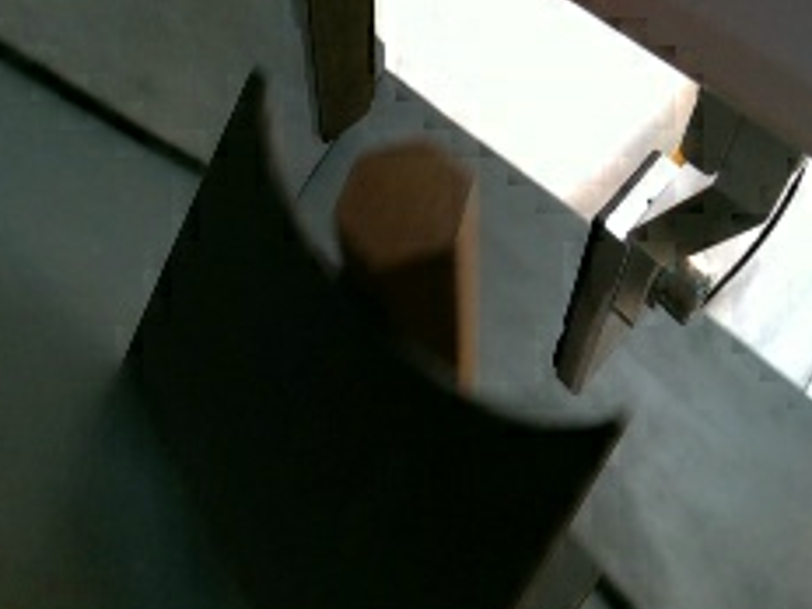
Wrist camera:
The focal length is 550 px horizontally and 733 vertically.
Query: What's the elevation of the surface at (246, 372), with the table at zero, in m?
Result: roughly 0.028 meters
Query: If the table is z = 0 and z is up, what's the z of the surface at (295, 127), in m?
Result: roughly 0.056 meters
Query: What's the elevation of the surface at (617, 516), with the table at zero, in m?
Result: roughly 0.029 meters
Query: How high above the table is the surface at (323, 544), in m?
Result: roughly 0.021 meters
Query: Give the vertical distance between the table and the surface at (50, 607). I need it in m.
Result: roughly 0.000 meters
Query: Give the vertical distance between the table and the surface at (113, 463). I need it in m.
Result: roughly 0.000 meters
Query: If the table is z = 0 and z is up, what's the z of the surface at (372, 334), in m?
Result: roughly 0.054 meters
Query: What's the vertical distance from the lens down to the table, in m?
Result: roughly 0.078 meters
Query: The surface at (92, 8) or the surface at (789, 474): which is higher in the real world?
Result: the surface at (789, 474)
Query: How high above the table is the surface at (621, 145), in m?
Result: roughly 0.227 meters
